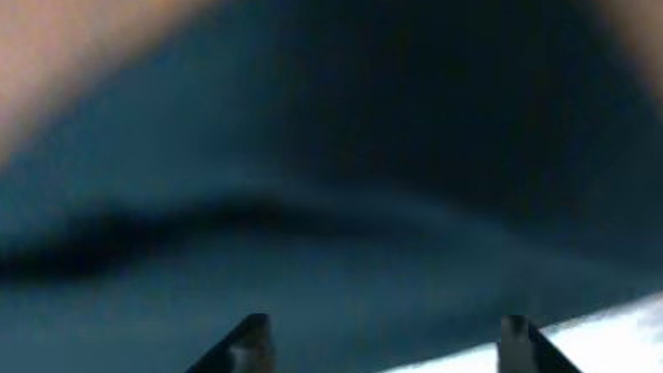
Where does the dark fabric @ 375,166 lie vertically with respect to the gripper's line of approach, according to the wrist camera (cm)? up by 1.1
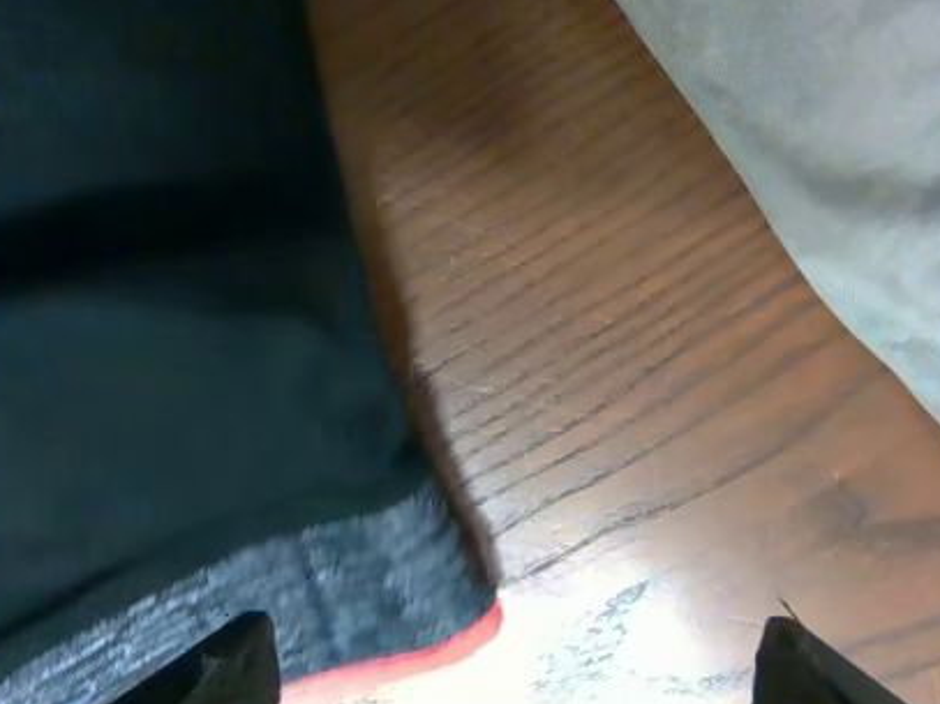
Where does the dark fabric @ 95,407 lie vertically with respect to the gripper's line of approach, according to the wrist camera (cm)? up by 0.2
